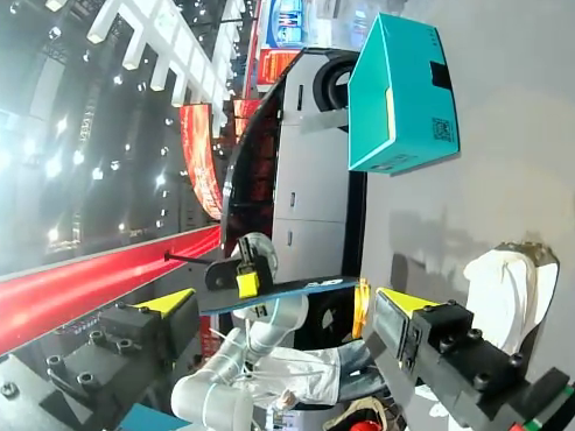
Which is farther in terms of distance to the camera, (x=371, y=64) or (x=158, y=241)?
(x=158, y=241)

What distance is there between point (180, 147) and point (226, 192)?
5.320 metres

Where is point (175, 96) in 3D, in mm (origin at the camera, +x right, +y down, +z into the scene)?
(-3406, -3612, 6340)

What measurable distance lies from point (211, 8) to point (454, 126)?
9.638 m

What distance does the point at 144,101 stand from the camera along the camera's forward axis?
213.88 inches

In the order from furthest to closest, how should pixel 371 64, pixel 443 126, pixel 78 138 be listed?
pixel 78 138 → pixel 371 64 → pixel 443 126

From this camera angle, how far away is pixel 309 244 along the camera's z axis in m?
2.681

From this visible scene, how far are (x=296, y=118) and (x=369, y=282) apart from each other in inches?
87.07

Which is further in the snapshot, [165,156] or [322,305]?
[165,156]

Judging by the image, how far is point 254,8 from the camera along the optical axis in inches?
253.24

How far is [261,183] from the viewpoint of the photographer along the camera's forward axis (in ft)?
9.202

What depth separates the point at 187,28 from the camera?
19.129 ft

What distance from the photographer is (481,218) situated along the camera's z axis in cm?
30.8

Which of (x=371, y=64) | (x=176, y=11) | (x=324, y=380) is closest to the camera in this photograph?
(x=371, y=64)

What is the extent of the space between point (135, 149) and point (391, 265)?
266.07 inches

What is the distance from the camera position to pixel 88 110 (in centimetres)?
396.2

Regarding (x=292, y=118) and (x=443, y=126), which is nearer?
(x=443, y=126)

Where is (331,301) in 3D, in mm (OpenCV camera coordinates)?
(502, 971, 2655)

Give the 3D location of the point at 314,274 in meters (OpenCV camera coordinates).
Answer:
(0.299, 0.657, 2.697)

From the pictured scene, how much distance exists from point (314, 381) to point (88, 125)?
6335 mm

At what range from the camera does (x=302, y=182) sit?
8.707ft

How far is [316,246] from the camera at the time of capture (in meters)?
2.682

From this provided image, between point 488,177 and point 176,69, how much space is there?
8148 millimetres
